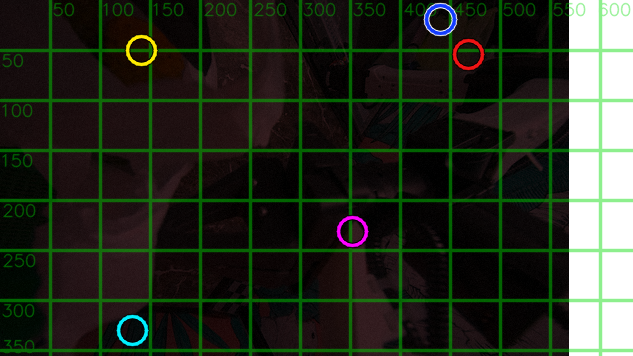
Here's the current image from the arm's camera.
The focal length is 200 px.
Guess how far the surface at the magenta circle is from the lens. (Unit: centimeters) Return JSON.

{"value_cm": 10.5}

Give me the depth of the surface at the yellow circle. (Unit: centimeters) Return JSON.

{"value_cm": 26.7}

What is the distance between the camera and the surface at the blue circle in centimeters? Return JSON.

{"value_cm": 70.7}

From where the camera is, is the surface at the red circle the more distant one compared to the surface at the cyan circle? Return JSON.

{"value": true}

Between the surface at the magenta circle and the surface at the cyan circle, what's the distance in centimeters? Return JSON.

{"value_cm": 62.0}

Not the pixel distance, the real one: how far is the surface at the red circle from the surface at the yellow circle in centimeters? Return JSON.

{"value_cm": 92.3}

